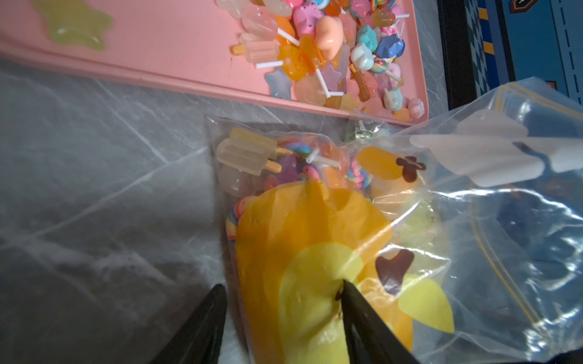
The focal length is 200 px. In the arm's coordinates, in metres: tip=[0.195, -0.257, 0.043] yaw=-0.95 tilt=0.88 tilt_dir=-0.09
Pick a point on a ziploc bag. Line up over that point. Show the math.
Ziploc bag: at (492, 168)
Spot straight below the gripper: (285, 294)
Error right in the image ≈ 0.080 m
Error up in the image ≈ 0.055 m
Image right, in the arm's axes = (cos(yaw), sin(yaw)) = (cos(-0.95), sin(-0.95)) = (0.582, -0.813)
Image up, in the arm's axes = (-sin(yaw), cos(yaw)) = (0.813, 0.582)
Move = error right × image right + error up × image up = 0.080 × (0.582, -0.813) + 0.055 × (0.813, 0.582) = (0.091, -0.033) m
Goal = tip + move = (0.195, -0.257) + (0.091, -0.033) = (0.286, -0.290) m
Length of the move = √(0.091² + (-0.033)²) = 0.097 m
Lined up before moving (within 0.02 m)? 0.097 ≥ 0.02, so no
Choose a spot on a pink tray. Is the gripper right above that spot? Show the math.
Pink tray: at (168, 39)
Spot straight below the gripper: (285, 294)
Error right in the image ≈ -0.052 m
Error up in the image ≈ 0.113 m
Image right, in the arm's axes = (cos(yaw), sin(yaw)) = (cos(-0.95), sin(-0.95)) = (0.582, -0.813)
Image up, in the arm's axes = (-sin(yaw), cos(yaw)) = (0.813, 0.582)
Move = error right × image right + error up × image up = -0.052 × (0.582, -0.813) + 0.113 × (0.813, 0.582) = (0.062, 0.108) m
Goal = tip + move = (0.195, -0.257) + (0.062, 0.108) = (0.257, -0.149) m
Length of the move = √(0.062² + 0.108²) = 0.125 m
Lined up (within 0.02 m)? 0.125 ≥ 0.02, so no
